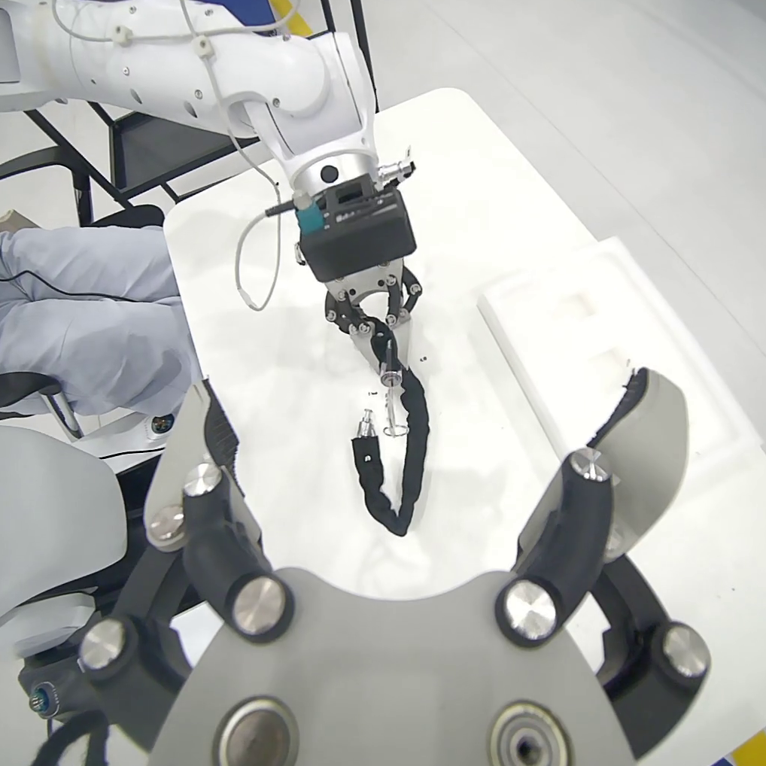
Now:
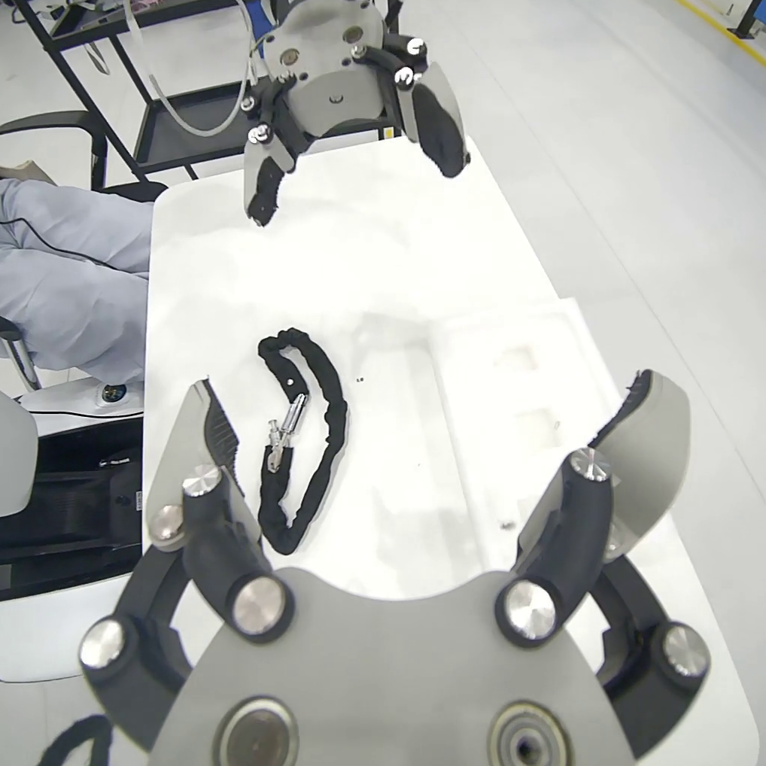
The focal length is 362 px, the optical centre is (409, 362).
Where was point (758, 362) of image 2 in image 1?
out of view
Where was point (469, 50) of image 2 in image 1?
[416, 1]
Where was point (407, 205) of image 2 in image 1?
[421, 175]
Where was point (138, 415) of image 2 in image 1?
hidden
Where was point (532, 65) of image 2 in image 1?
[484, 5]
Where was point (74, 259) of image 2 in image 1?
[91, 300]
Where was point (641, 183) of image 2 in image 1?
[622, 107]
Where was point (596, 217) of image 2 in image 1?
[584, 150]
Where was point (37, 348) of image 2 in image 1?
[78, 397]
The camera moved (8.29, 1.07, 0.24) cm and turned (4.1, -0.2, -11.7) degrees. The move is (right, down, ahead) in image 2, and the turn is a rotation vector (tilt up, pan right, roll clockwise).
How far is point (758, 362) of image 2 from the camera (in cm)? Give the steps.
Match in image 1: out of view, so can't triangulate
Depth by eye ≈ 110.5 cm
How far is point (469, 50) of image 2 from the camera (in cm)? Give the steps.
Match in image 1: (416, 1)
Lens distortion: too large to triangulate
Depth by eye ≈ 189.3 cm
